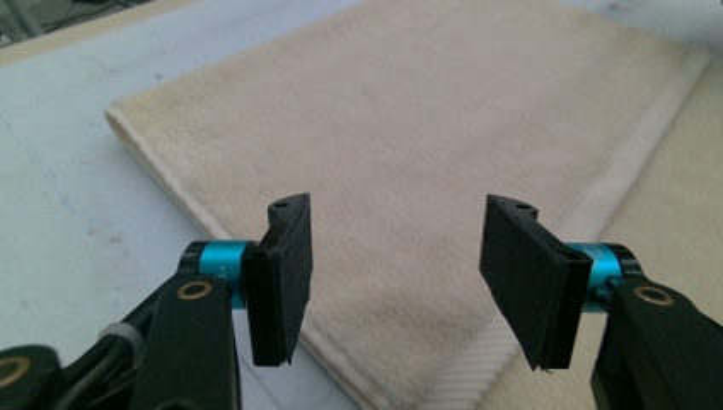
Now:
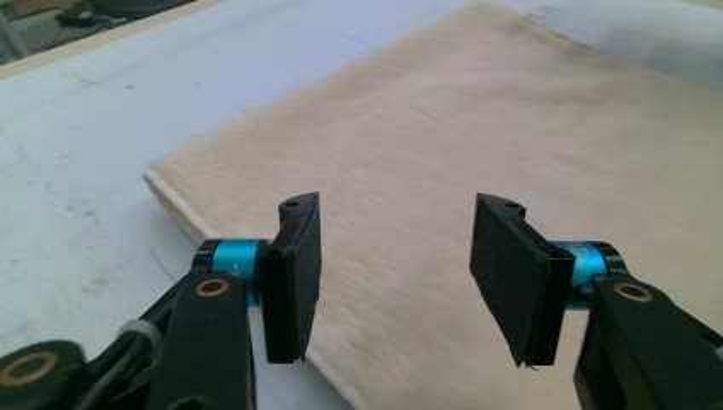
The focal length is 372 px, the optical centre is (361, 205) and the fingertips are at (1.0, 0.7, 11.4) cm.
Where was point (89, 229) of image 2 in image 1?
[115, 260]
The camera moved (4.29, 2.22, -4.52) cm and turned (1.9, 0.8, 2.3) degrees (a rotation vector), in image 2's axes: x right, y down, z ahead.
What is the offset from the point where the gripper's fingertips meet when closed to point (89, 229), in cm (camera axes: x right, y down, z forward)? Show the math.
Match in image 1: (115, 260)
Lens distortion: small
Corrected for the turn = (115, 260) rotated by (-1.9, -0.8, -2.3) degrees = (109, 283)
Disparity in y = 283 − 229 = 54 px
Pixels from centre = 283 − 205 = 78 px
Depth = (focal length × move down − pixels from centre × move ahead) ÷ disparity = (372 × 2.22 − 78 × (-4.52)) ÷ 54 = (825.84 − (-352.56)) ÷ 54 = 1178.4 ÷ 54 = 21.8 cm
Right of the camera ≈ -16.1 cm
Down from the camera ≈ 1.5 cm
Offset = (right, down, depth) − fingertips = (-16.1, 1.5, 21.8) − (1.0, 0.7, 11.4) = (-17.1, 0.8, 10.4) cm
Between the fingers? no
